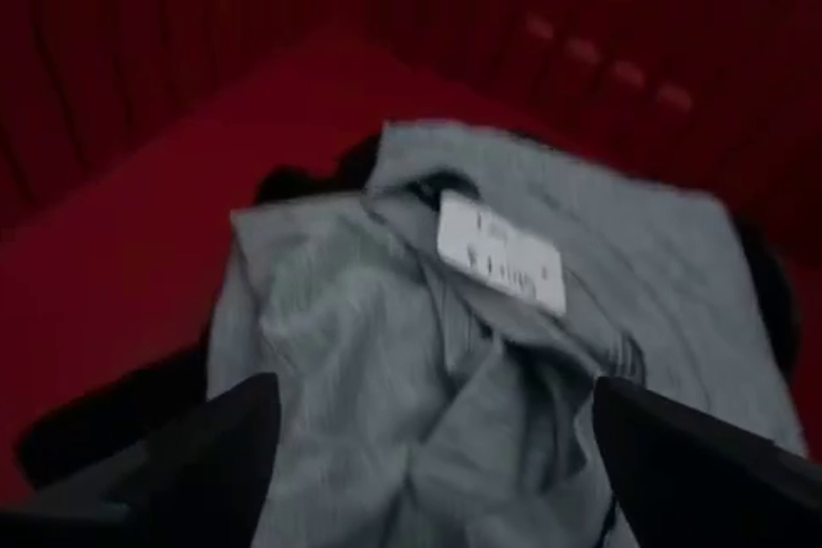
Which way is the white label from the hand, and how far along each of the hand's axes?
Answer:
Right 1.0 inches, up 0.4 inches, forward 3.3 inches
